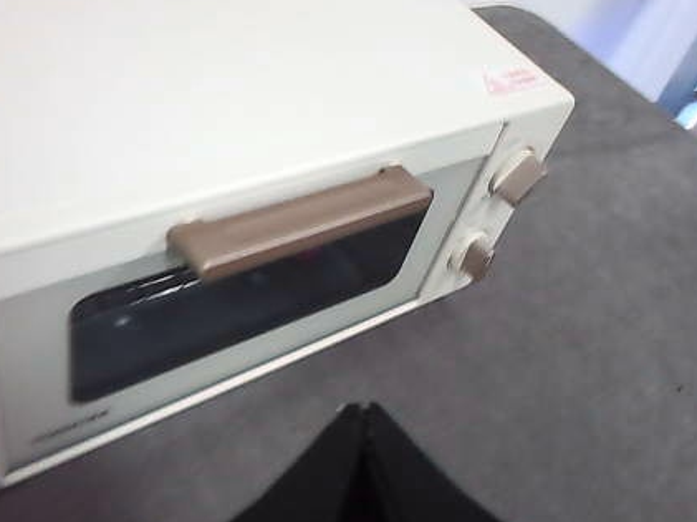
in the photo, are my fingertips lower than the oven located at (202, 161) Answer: Yes.
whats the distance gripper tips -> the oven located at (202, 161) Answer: ~0.236 meters.
